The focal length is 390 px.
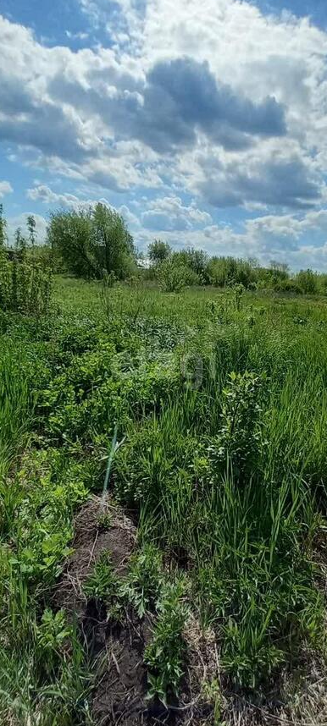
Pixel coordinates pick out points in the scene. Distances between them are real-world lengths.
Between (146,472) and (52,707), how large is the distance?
4.00 ft

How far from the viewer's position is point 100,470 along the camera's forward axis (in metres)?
2.68

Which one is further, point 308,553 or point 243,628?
point 308,553

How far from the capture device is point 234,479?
240 centimetres

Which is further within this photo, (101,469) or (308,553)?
(101,469)

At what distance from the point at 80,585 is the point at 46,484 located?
695 millimetres

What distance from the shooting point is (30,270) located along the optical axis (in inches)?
303

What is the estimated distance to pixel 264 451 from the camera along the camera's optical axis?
2487 millimetres

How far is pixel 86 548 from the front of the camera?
2.14 meters

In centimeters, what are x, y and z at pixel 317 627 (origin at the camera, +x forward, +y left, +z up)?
(178, -71, -122)

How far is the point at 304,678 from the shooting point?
165 centimetres

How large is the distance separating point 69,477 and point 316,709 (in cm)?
174

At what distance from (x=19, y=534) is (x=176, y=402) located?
59.1 inches

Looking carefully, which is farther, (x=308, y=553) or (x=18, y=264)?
(x=18, y=264)

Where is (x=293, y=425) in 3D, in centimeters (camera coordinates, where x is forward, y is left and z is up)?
(273, -92, -44)

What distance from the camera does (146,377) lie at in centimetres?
359

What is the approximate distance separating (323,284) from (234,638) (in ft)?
153

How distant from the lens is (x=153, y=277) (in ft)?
58.8

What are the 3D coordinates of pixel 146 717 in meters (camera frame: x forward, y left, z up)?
(1.51, 0.07, -1.39)

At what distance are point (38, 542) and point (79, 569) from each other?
0.25 metres

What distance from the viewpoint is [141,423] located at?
310 cm

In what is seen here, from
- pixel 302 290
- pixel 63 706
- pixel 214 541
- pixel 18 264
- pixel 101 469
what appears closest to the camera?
pixel 63 706

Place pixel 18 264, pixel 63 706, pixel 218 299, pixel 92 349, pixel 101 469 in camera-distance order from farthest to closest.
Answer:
pixel 218 299 → pixel 18 264 → pixel 92 349 → pixel 101 469 → pixel 63 706
